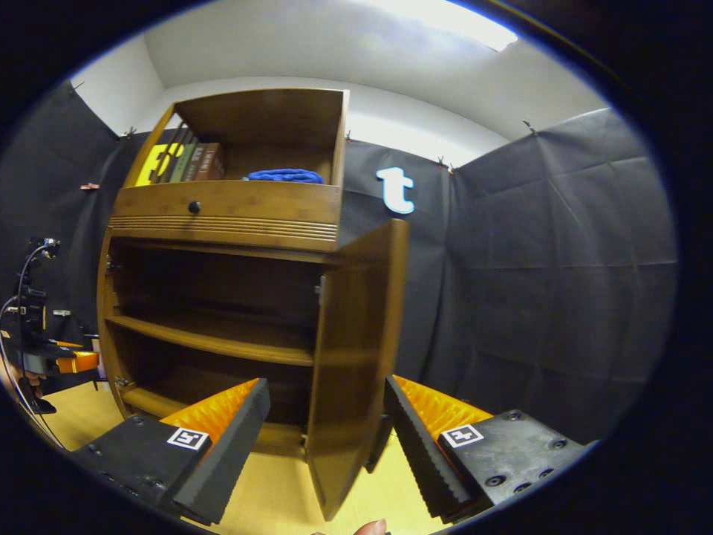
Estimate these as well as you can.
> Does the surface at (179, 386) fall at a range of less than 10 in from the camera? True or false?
false
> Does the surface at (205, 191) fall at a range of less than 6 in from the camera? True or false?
false
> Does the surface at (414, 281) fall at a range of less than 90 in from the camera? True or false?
true
